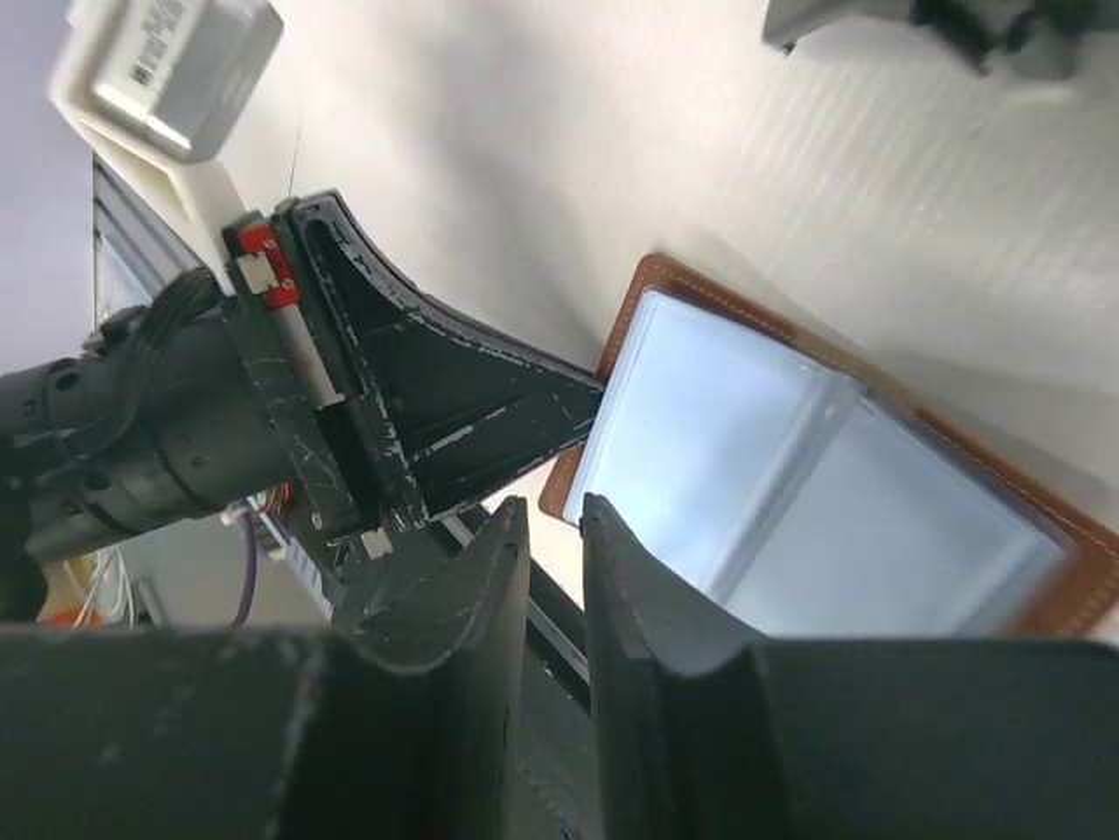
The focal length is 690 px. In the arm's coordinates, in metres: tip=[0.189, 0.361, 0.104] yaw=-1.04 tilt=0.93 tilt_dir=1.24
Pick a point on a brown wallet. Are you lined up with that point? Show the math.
Brown wallet: at (1070, 604)
Spot straight below the gripper: (726, 438)
Gap right in the image ≈ 0.087 m
Gap up in the image ≈ -0.033 m
Image right, in the arm's axes = (cos(yaw), sin(yaw)) = (cos(-1.04), sin(-1.04)) = (0.506, -0.862)
Image up, in the arm's axes = (-sin(yaw), cos(yaw)) = (0.862, 0.506)
Move = gap right × image right + gap up × image up = 0.087 × (0.506, -0.862) + (-0.033) × (0.862, 0.506) = (0.016, -0.092) m
Goal = tip + move = (0.189, 0.361) + (0.016, -0.092) = (0.205, 0.269) m
Distance to move = √(0.016² + (-0.092)²) = 0.093 m
Lined up (within 0.02 m)? 0.093 ≥ 0.02, so no
